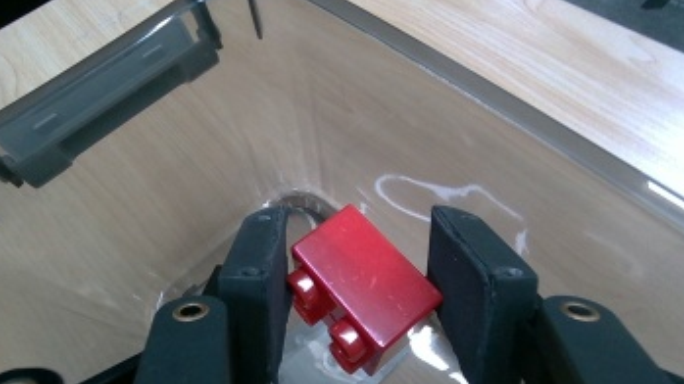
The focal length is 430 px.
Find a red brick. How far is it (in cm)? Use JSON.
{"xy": [365, 283], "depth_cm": 9.5}
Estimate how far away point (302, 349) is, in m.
0.220
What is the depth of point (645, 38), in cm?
30.0
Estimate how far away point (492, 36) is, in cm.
31.6
